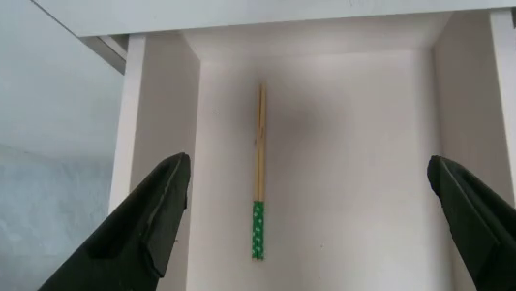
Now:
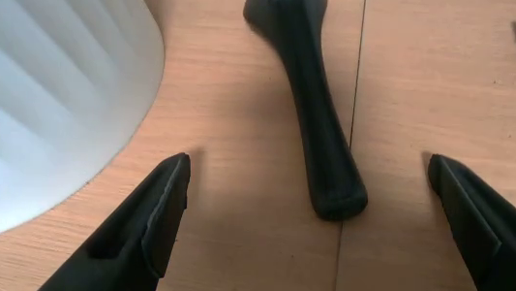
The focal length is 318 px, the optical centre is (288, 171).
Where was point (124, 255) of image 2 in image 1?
on the gripper
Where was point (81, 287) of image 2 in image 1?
on the gripper
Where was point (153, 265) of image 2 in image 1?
on the gripper
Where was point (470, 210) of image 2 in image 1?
on the gripper
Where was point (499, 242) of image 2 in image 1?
on the gripper
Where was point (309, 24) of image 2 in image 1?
out of view
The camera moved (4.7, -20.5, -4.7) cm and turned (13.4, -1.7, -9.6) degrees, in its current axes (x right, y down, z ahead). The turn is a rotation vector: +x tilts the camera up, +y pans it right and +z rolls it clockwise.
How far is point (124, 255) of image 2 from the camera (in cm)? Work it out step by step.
Match in image 1: it moves with the camera, so can't triangulate
Estimated depth ≈ 7.5 cm
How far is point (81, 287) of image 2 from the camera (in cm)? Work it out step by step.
Match in image 1: it moves with the camera, so can't triangulate
Estimated depth ≈ 6.8 cm
